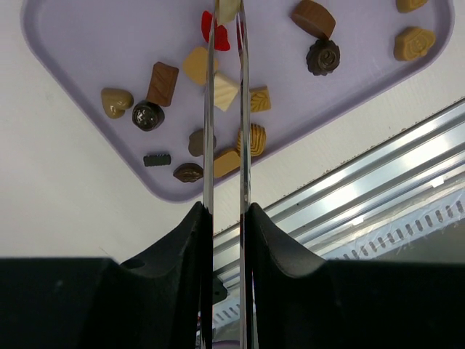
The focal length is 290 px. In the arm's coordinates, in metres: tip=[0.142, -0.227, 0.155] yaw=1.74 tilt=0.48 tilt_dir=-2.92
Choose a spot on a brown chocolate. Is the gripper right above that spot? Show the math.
Brown chocolate: at (163, 80)
Spot straight below the gripper: (232, 138)
Offset right in the image ≈ -0.059 m
Offset up in the image ≈ 0.055 m
Image right, in the arm's axes = (cos(yaw), sin(yaw)) = (cos(1.74), sin(1.74)) = (-0.168, 0.986)
Image up, in the arm's axes = (-sin(yaw), cos(yaw)) = (-0.986, -0.168)
Move = offset right × image right + offset up × image up = -0.059 × (-0.168, 0.986) + 0.055 × (-0.986, -0.168) = (-0.044, -0.067) m
Target = tip + move = (0.142, -0.227) + (-0.044, -0.067) = (0.098, -0.294) m
Distance to move = √((-0.044)² + (-0.067)²) = 0.080 m
Lined up (within 0.02 m)? 0.080 ≥ 0.02, so no
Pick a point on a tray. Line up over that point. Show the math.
Tray: at (96, 45)
Spot straight below the gripper: (232, 138)
Offset right in the image ≈ -0.120 m
Offset up in the image ≈ 0.083 m
Image right, in the arm's axes = (cos(yaw), sin(yaw)) = (cos(1.74), sin(1.74)) = (-0.168, 0.986)
Image up, in the arm's axes = (-sin(yaw), cos(yaw)) = (-0.986, -0.168)
Move = offset right × image right + offset up × image up = -0.120 × (-0.168, 0.986) + 0.083 × (-0.986, -0.168) = (-0.062, -0.132) m
Target = tip + move = (0.142, -0.227) + (-0.062, -0.132) = (0.080, -0.359) m
Distance to move = √((-0.062)² + (-0.132)²) = 0.146 m
Lined up before moving (within 0.02 m)? 0.146 ≥ 0.02, so no
